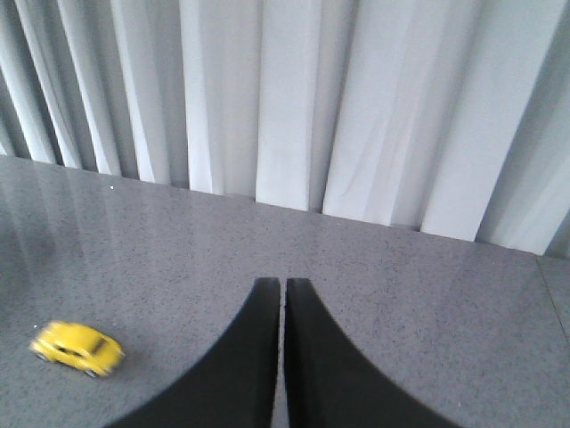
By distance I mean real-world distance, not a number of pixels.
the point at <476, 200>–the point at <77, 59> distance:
71.1 centimetres
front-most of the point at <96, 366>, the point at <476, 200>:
the point at <96, 366>
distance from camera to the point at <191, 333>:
58.9 centimetres
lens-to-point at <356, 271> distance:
69.7 centimetres
